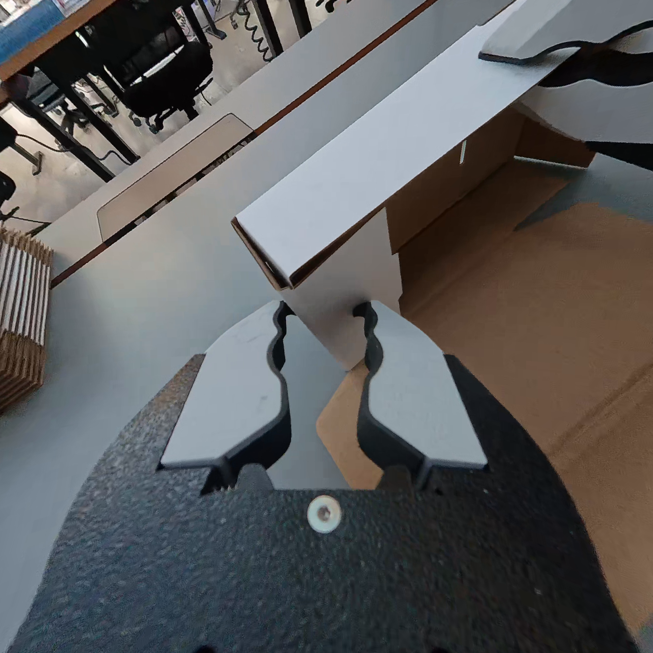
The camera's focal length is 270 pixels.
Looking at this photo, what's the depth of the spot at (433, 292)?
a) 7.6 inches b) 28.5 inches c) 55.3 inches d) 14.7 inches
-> a) 7.6 inches
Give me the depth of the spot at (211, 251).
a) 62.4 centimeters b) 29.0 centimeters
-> b) 29.0 centimeters
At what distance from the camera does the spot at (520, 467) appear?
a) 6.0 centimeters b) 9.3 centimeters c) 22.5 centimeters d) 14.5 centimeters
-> a) 6.0 centimeters
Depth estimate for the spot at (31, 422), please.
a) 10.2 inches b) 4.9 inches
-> a) 10.2 inches
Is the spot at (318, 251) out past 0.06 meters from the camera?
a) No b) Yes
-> b) Yes
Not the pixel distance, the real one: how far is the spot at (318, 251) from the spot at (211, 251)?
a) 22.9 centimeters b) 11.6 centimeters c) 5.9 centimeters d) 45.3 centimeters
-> a) 22.9 centimeters
